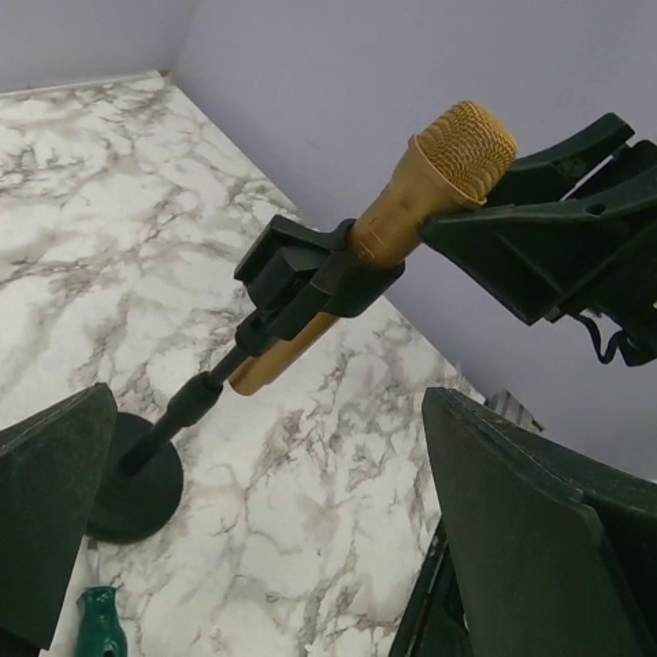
Operator: To set a sponge in the opposite half of the image from the gold microphone at (456, 160), should the robot put it in the right or left half?
Robot: Left
Operator: If the black round-base stand at (133, 507) is the target, which direction of camera turn would worsen the aim, right or left?
Robot: Right
